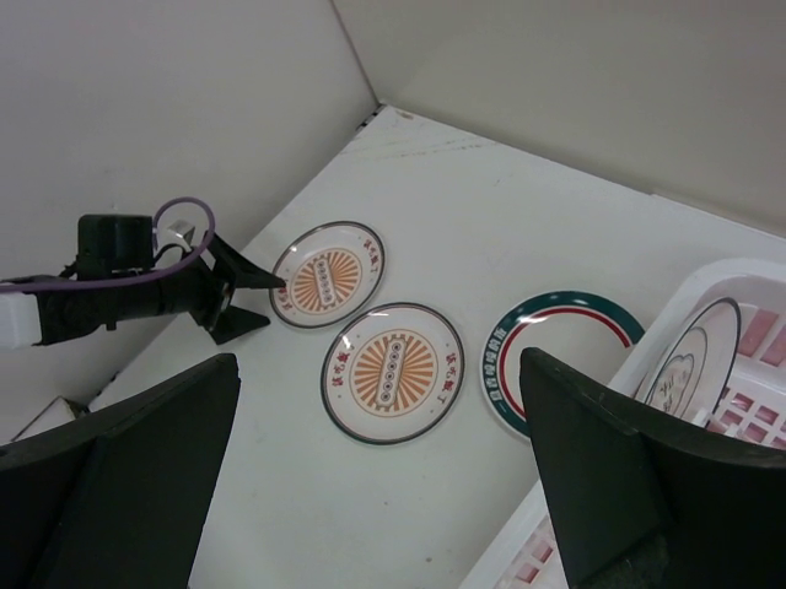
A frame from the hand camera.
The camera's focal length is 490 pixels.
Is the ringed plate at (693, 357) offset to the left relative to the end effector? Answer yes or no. No.
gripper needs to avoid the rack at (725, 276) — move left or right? Left.
